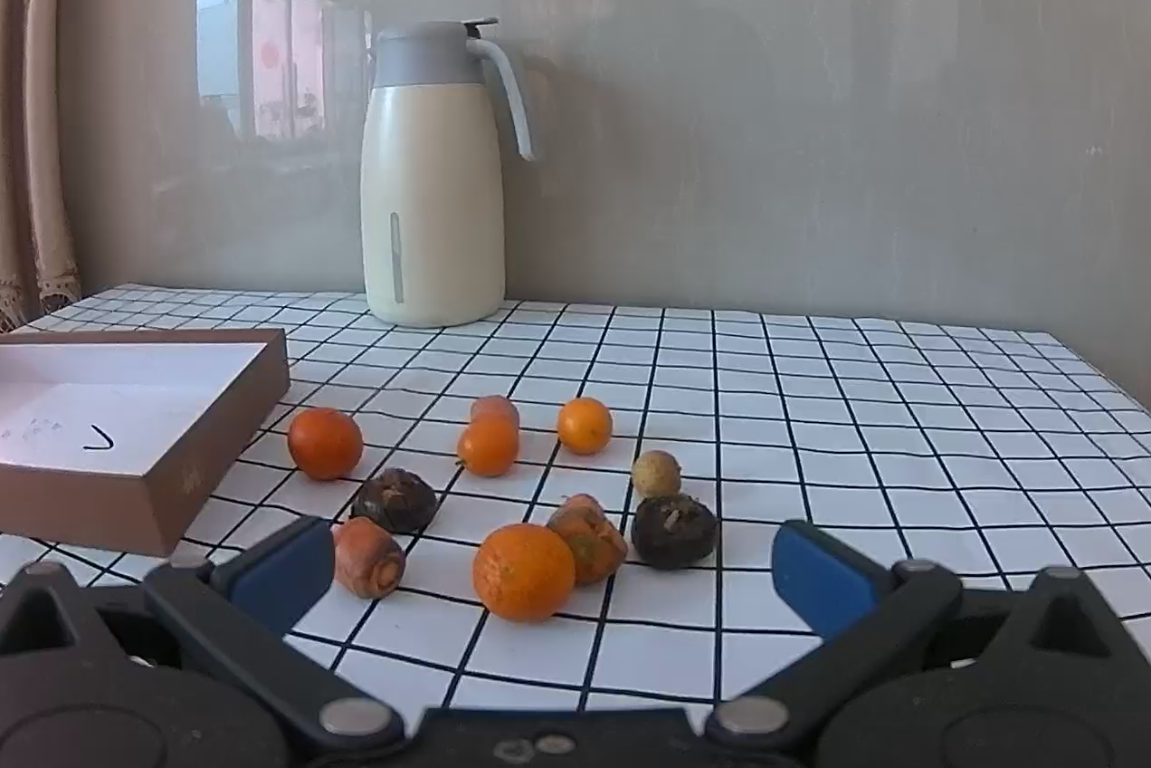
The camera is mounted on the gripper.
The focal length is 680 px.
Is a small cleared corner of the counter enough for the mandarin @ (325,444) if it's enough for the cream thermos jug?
Yes.
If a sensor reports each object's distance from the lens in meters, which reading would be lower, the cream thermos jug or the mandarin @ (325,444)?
The mandarin.
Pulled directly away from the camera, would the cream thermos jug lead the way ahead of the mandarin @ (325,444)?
Yes.
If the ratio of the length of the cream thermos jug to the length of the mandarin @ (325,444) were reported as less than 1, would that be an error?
Yes.
